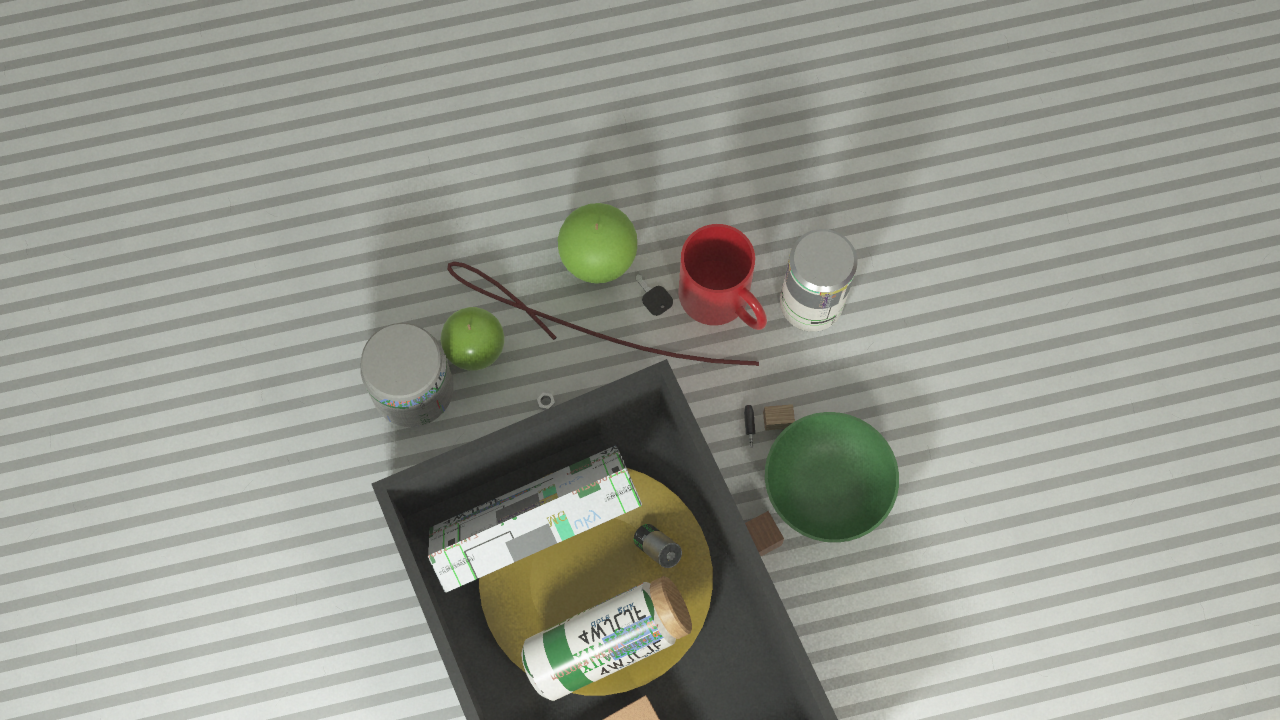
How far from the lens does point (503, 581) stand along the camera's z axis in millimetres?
1588

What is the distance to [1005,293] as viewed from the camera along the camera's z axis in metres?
1.70

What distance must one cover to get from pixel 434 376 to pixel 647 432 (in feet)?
0.74

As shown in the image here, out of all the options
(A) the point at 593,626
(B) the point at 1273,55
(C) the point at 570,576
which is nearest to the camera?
(A) the point at 593,626

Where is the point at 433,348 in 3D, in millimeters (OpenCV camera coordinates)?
(-199, -11, 1581)

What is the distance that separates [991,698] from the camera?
5.149 feet

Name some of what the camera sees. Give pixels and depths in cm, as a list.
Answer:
- bowl [831, 477]: 163.5 cm

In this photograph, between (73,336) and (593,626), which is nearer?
(593,626)

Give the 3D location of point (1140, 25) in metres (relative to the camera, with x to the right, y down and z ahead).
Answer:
(0.551, -0.369, 1.803)

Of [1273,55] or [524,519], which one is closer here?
[524,519]

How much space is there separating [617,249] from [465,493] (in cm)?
28.7

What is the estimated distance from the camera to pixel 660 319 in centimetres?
169.2

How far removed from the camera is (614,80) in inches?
70.09

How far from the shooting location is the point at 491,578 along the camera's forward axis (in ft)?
5.20

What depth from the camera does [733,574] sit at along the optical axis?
1.60 meters

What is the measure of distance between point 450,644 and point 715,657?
26.2 centimetres

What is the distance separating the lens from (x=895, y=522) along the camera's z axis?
162.4 centimetres

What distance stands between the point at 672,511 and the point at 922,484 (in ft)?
0.83
